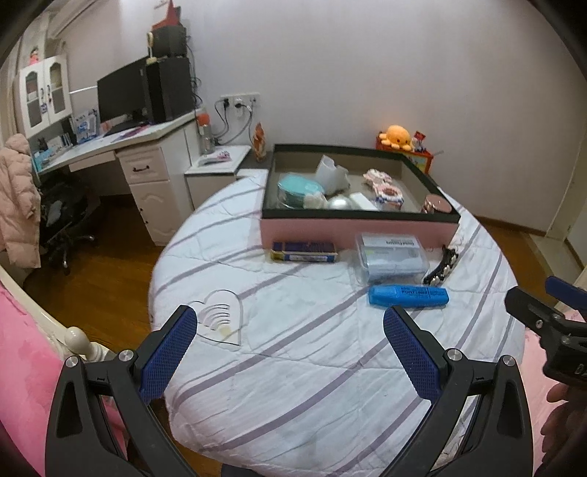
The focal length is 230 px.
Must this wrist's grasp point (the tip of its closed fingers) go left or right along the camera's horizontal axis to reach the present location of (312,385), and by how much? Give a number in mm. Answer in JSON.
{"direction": "right", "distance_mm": 21}

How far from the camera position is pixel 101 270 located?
45.00 inches

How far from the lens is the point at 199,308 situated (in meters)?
0.217

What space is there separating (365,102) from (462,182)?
0.993 metres

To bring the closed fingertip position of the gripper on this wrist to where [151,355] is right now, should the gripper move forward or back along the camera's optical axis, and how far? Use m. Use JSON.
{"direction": "back", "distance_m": 0.066}

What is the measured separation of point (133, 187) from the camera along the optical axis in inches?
39.38

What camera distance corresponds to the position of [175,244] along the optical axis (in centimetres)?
29.0

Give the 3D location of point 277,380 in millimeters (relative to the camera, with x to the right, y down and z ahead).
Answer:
(-9, 118, 166)

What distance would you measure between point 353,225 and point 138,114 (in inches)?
62.61

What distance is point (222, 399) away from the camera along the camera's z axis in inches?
5.97

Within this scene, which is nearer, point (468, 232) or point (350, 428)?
point (350, 428)

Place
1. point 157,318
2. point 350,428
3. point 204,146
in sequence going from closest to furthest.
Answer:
point 350,428 < point 157,318 < point 204,146

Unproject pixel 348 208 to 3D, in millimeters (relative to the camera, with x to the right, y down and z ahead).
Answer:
(79, -43, 283)

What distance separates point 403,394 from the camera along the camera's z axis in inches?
5.79

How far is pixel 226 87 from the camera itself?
3.641 ft

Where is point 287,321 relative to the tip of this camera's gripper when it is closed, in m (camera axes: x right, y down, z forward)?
(0.000, 0.042, 0.080)

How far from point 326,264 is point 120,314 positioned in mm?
1219

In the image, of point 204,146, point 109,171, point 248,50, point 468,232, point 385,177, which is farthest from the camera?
point 109,171

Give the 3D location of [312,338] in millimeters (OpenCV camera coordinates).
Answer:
(23, 90, 197)

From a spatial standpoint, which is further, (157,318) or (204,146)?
(204,146)

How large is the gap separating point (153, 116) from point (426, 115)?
64.04 inches

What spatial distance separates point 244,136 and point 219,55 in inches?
22.87

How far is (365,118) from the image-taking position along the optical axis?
118.2 cm

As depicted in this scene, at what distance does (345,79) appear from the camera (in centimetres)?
103.2

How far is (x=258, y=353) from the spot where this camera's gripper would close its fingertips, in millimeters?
89

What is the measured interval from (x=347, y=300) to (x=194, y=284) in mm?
171

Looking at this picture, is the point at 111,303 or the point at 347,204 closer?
the point at 347,204
